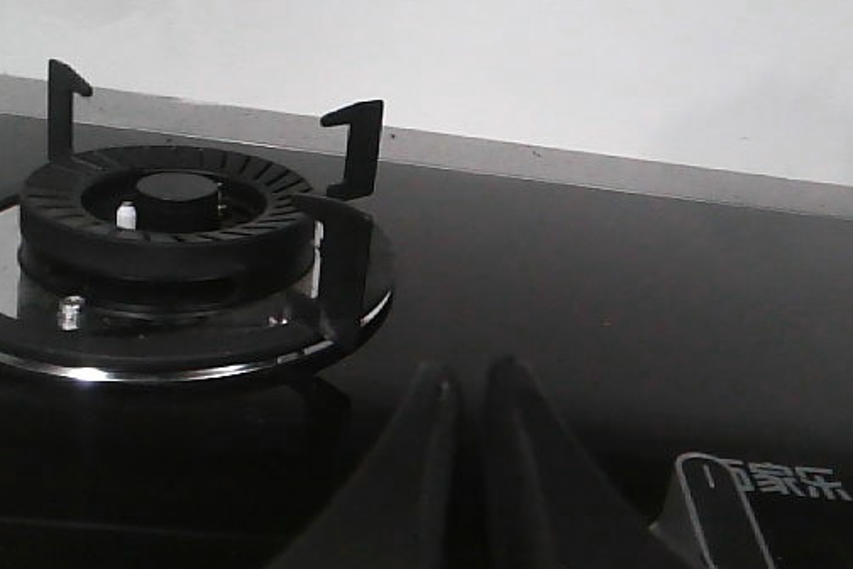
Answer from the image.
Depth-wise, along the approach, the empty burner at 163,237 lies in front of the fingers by 18cm.
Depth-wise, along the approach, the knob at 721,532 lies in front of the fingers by 5cm.
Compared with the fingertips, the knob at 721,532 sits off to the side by 5cm to the right.
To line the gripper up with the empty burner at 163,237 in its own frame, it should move 11cm to the left and 5cm down.
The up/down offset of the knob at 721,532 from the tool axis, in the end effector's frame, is 6cm down.
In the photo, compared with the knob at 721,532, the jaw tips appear higher.
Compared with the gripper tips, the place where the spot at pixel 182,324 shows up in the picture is higher.
